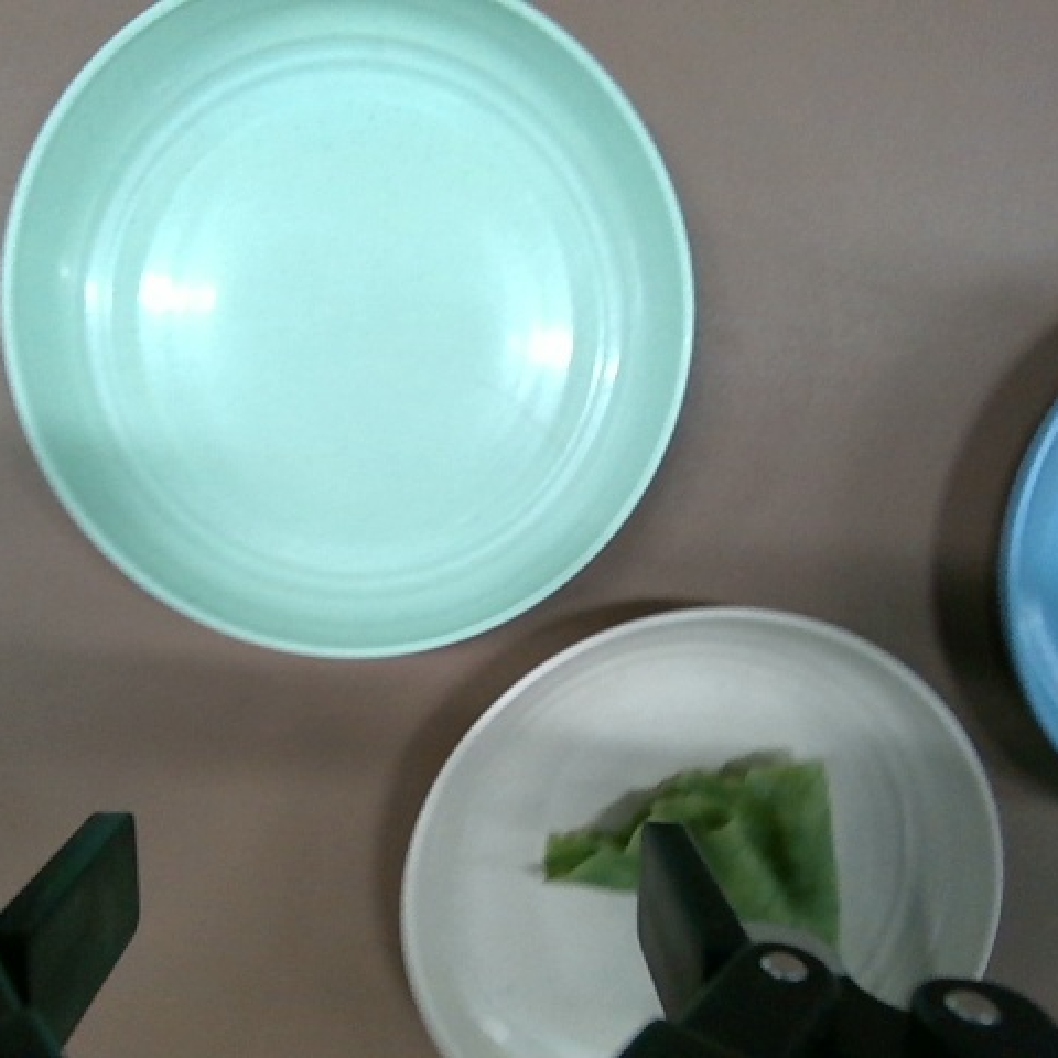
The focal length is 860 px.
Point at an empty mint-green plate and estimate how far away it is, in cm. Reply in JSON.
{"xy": [349, 320], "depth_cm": 26.4}
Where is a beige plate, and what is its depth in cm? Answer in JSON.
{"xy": [567, 968], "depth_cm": 29.8}
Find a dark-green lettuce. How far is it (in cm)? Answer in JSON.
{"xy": [748, 834], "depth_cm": 27.5}
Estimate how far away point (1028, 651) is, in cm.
28.3
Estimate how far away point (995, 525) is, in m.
0.29
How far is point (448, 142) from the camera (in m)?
0.26
